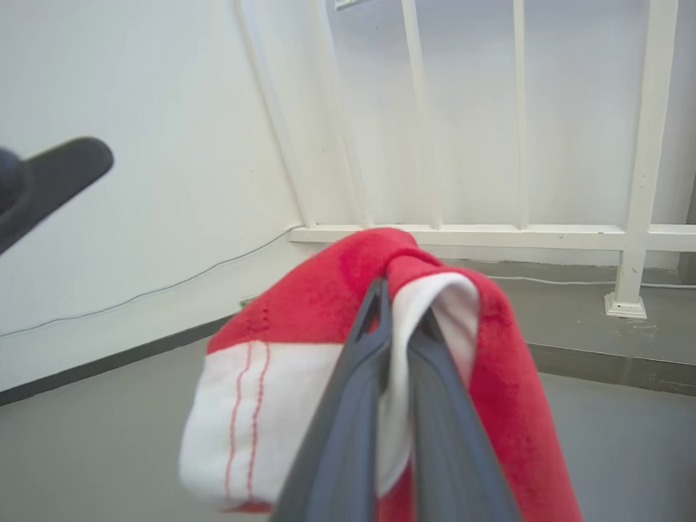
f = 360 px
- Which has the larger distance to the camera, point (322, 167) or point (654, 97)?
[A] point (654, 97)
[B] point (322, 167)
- [B]
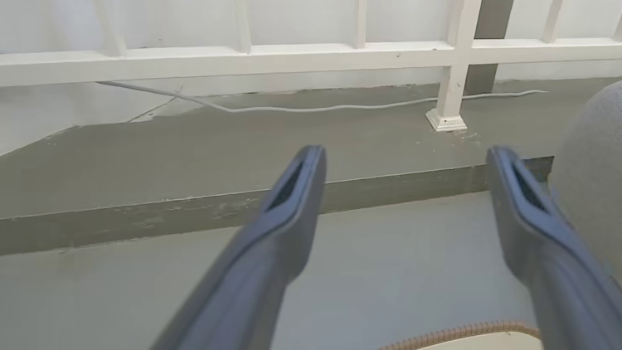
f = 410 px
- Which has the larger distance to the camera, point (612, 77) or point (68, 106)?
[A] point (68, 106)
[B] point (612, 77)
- [B]
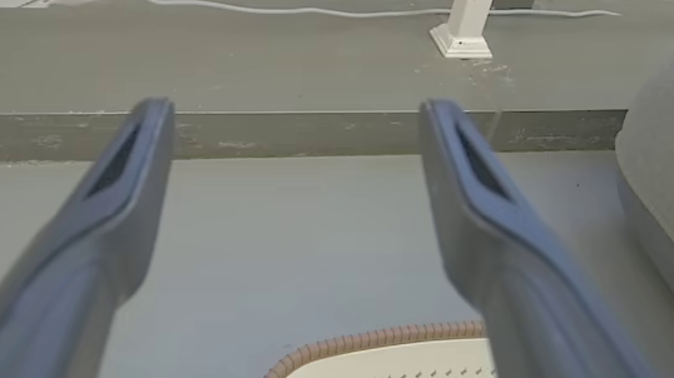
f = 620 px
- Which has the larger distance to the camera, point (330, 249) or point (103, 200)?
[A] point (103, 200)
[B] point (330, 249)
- [B]
